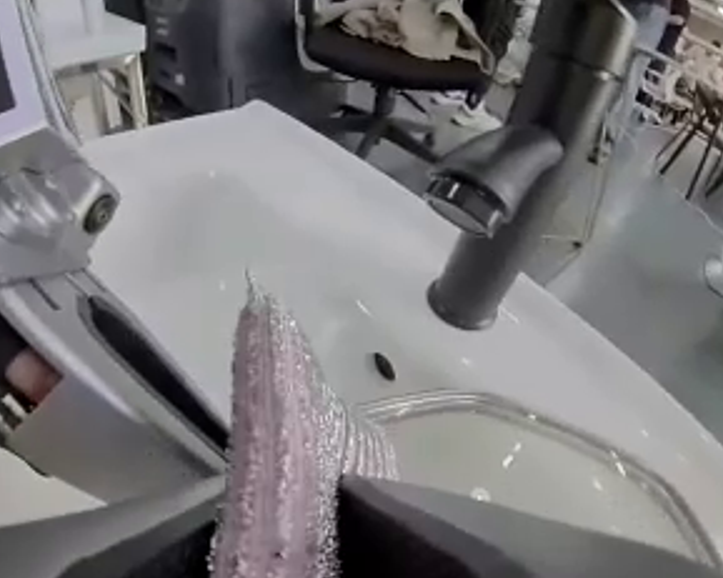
Question: how far is the glittery purple-grey scourer seen at column 258, row 461 from point column 579, row 311 in real life
Answer: 117.1cm

Question: Which is closest to the camera between point column 213, row 461 and the glittery purple-grey scourer seen at column 258, row 461?
Answer: The glittery purple-grey scourer seen at column 258, row 461

Question: checking depth order, point column 148, row 301 or point column 459, row 113 nearer the camera?
Answer: Point column 148, row 301

